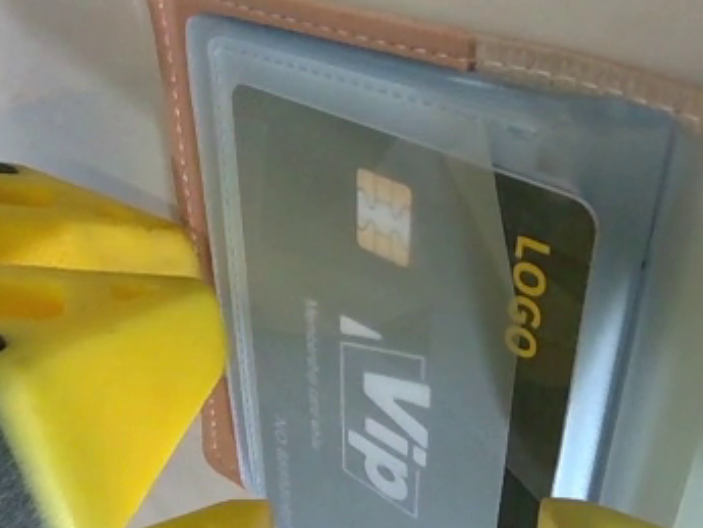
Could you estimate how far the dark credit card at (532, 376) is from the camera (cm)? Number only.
9.5
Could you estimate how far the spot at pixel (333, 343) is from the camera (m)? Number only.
0.120
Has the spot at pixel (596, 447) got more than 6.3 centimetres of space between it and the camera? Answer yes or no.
Yes.
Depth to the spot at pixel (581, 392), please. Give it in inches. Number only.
3.6
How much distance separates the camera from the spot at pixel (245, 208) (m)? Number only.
0.122
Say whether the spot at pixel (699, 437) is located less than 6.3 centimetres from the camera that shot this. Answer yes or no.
No.
